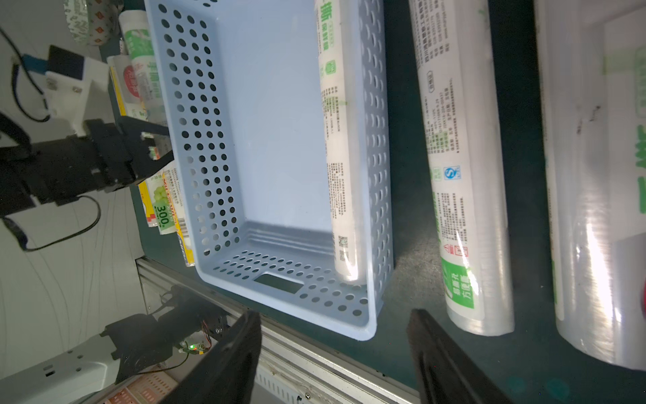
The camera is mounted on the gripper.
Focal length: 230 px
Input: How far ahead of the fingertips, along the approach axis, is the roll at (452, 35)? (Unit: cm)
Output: The roll at (452, 35) is 11 centimeters ahead.
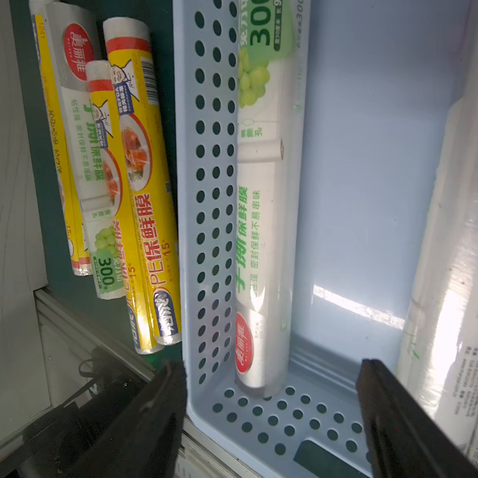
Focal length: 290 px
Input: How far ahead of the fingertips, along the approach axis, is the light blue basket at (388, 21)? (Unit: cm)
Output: The light blue basket at (388, 21) is 16 centimeters ahead.
